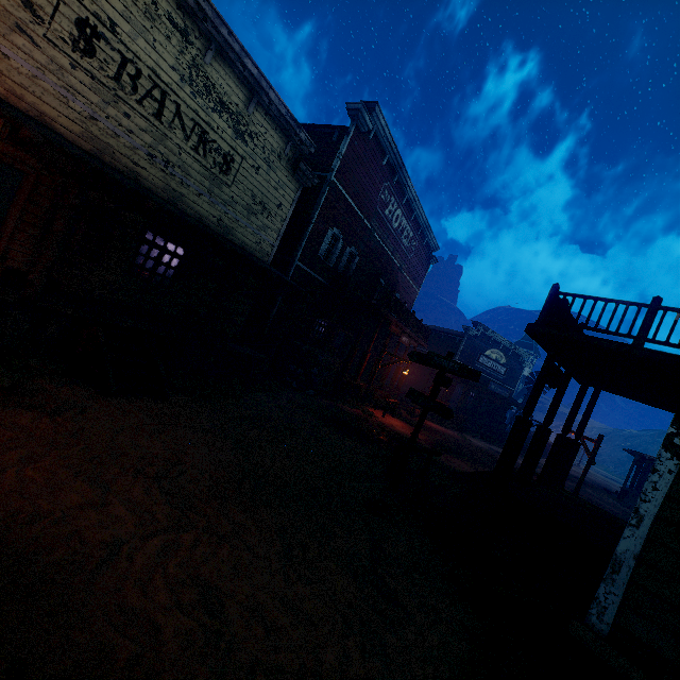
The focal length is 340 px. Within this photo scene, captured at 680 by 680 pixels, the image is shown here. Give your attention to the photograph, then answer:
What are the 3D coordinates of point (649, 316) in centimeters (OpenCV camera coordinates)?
(626, -48, 687)

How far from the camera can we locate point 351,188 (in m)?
16.1

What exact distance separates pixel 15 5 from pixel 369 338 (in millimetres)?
20242

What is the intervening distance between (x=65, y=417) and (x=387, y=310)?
1326 centimetres

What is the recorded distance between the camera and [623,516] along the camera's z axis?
18.1m

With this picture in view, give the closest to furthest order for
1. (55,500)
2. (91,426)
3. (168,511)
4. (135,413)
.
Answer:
(55,500) < (168,511) < (91,426) < (135,413)

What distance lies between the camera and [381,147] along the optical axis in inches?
671

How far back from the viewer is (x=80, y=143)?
24.5 ft

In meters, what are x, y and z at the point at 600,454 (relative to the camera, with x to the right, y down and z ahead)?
(57.25, 25.07, 74.62)

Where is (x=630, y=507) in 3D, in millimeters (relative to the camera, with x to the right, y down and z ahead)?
(19017, 10951, 22250)

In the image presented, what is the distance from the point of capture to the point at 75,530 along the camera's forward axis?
3.19 meters

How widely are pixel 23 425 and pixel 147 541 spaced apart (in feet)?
8.28

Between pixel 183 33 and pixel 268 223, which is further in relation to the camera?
pixel 268 223

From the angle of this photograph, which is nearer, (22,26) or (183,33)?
(22,26)

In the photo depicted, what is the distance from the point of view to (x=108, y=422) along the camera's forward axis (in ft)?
17.4

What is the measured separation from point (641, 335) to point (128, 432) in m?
9.63

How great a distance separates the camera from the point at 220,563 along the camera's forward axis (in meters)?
3.51

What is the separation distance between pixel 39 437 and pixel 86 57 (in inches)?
306

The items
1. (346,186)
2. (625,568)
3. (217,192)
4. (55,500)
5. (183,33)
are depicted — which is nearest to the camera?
(625,568)

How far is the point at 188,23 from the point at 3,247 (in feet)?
22.3

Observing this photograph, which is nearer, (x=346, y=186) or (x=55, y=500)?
(x=55, y=500)

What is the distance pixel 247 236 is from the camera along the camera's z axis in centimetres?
1202

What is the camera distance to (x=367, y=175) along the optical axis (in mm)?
16859
